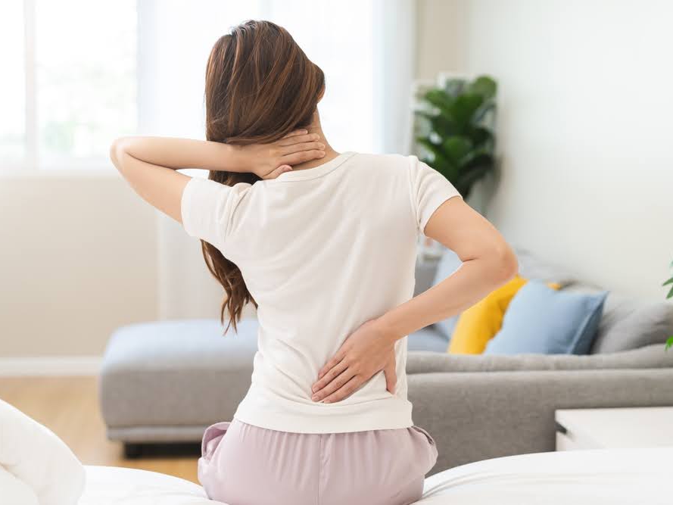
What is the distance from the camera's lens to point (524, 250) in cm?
405

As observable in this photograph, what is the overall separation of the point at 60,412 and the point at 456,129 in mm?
2489

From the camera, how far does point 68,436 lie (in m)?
3.97

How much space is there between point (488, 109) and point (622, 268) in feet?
6.30

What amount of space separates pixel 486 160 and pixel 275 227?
3.60 meters

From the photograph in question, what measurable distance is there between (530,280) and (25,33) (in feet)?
10.9

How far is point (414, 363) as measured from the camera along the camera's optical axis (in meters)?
2.44

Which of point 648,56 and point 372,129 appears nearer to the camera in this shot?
point 648,56

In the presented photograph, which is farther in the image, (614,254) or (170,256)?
(170,256)

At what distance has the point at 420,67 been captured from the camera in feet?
17.8

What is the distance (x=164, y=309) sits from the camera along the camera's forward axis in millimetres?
5190

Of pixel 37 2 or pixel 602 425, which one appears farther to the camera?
pixel 37 2

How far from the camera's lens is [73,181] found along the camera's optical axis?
5122mm

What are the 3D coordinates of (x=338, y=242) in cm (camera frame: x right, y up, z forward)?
(0, 1, 134)

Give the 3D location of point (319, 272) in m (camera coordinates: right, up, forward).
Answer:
(-0.02, -0.03, 1.35)

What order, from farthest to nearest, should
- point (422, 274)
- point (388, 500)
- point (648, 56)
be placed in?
point (422, 274) → point (648, 56) → point (388, 500)

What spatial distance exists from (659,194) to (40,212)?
354 cm

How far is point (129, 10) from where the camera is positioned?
5.17m

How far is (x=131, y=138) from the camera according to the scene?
1564 millimetres

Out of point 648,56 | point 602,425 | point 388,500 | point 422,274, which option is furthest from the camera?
point 422,274

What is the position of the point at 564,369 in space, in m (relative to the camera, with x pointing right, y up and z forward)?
(0.63, -0.32, 2.49)

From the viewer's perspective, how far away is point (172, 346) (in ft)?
12.1

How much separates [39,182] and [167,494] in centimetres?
400
